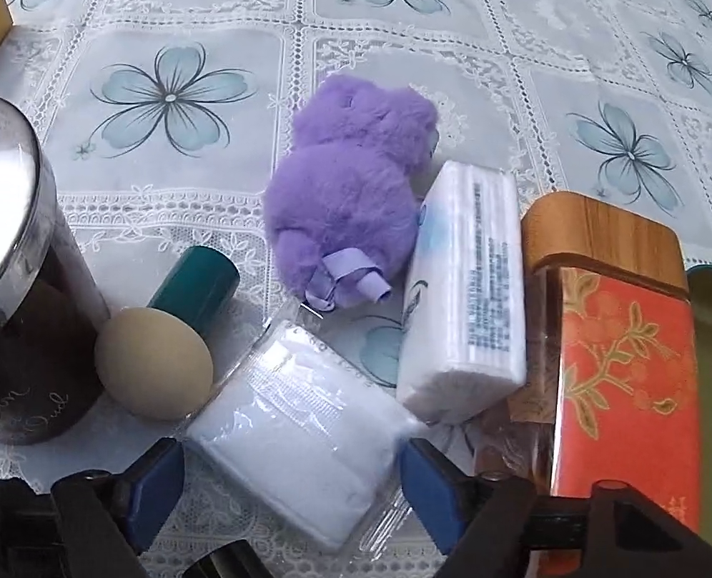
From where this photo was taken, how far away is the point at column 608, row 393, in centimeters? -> around 13.3cm
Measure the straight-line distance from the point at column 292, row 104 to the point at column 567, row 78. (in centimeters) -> around 17.6cm
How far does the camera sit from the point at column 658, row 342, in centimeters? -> around 14.3cm
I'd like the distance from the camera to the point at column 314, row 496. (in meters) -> around 0.137m
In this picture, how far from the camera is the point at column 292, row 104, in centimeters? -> around 24.6cm
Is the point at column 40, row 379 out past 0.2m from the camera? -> no
